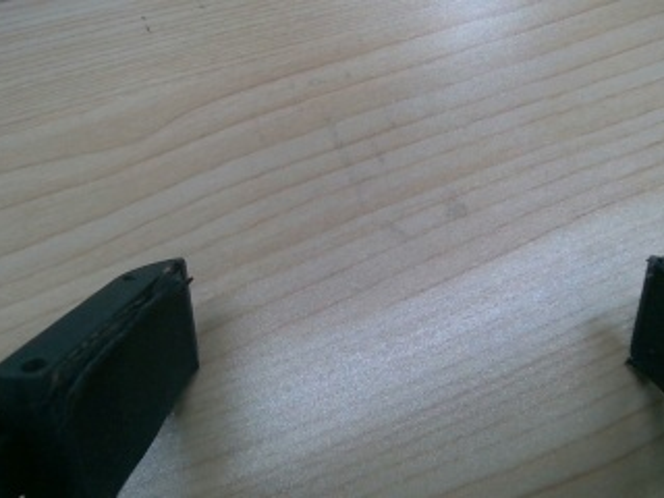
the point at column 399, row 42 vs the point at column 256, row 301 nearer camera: The point at column 256, row 301.
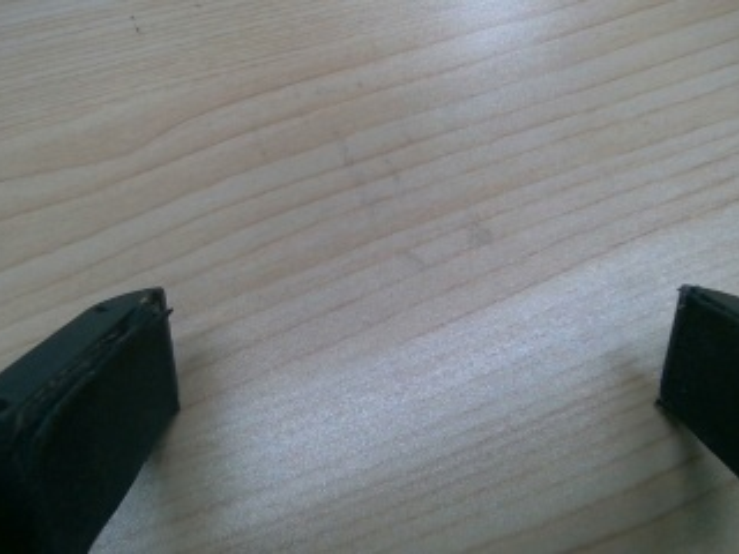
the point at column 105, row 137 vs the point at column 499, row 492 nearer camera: The point at column 499, row 492.
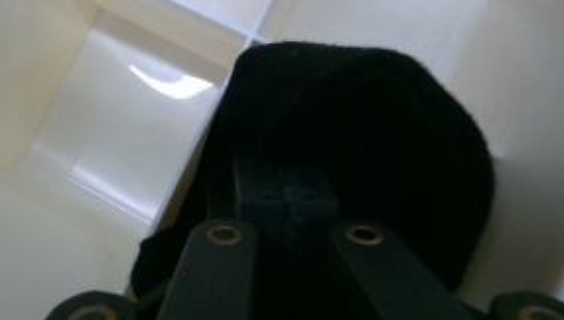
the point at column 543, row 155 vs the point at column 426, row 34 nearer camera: The point at column 543, row 155.
